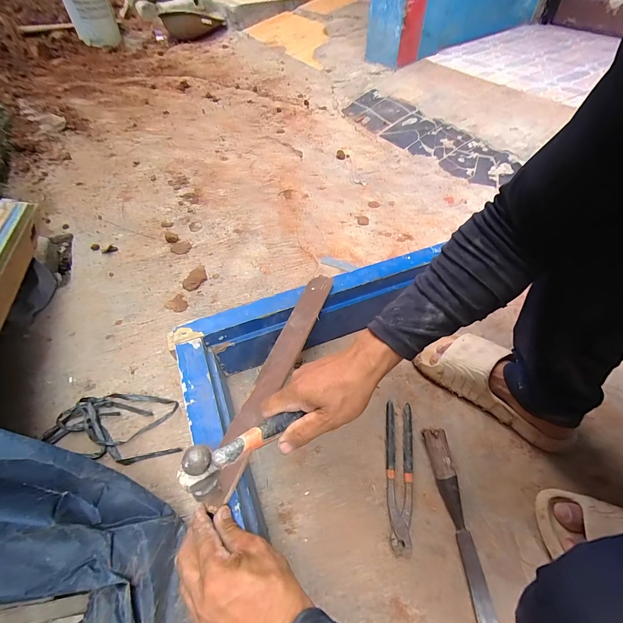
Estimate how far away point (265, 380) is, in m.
0.46
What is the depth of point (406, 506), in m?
0.50
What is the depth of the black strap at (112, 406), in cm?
55.4
